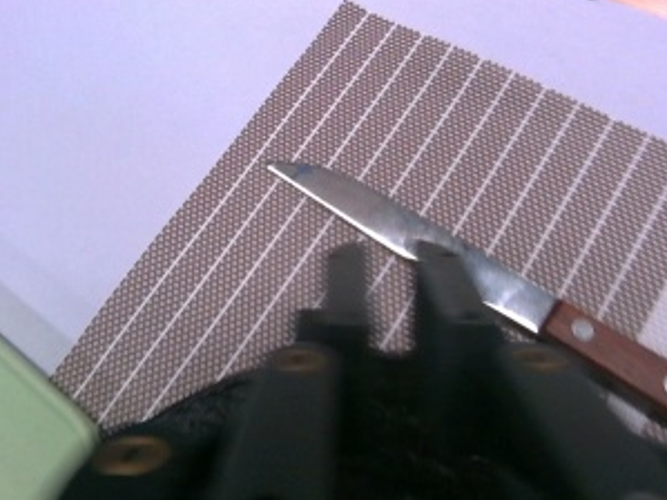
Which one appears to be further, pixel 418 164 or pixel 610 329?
pixel 418 164

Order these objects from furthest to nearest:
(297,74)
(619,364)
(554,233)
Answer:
(297,74)
(554,233)
(619,364)

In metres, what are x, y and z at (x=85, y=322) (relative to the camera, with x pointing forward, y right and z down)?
(0.168, -0.085, 0.025)

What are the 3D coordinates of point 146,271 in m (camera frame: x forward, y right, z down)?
(0.171, -0.066, 0.007)

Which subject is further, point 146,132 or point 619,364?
point 146,132

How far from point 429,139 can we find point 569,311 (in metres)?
0.075

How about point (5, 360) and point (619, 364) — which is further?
point (5, 360)

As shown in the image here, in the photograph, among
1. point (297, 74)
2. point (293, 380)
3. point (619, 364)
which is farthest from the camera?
point (297, 74)

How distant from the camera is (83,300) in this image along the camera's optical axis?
171 millimetres

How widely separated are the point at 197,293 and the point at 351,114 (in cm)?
8.5

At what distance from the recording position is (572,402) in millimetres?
61

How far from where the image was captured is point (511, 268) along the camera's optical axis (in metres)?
0.153

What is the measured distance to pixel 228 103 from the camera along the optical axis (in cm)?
19.1

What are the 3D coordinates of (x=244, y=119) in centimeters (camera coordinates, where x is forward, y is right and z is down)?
(18.8, -3.4, -5.0)

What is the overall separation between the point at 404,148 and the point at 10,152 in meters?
0.158

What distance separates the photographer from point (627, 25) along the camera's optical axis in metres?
0.178

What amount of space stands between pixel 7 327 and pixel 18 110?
93mm

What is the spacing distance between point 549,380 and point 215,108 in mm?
164

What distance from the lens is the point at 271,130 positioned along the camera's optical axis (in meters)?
0.184

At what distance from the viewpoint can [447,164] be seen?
0.169 meters

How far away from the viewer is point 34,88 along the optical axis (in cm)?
20.7

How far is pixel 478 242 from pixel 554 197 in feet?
0.098

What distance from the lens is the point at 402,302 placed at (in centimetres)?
15.4
